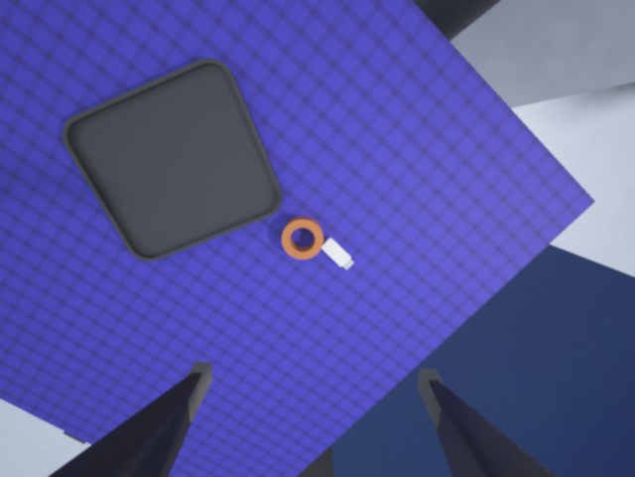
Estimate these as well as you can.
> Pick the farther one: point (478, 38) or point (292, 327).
Point (478, 38)
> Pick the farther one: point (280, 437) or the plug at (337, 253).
Point (280, 437)
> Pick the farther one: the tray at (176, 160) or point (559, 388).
Point (559, 388)
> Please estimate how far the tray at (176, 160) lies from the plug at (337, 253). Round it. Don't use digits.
Twenty-three centimetres
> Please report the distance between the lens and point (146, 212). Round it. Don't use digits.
Thirty-seven centimetres
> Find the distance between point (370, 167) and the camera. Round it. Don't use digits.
Thirty-six centimetres
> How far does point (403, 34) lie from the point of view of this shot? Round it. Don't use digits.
Thirty-two centimetres
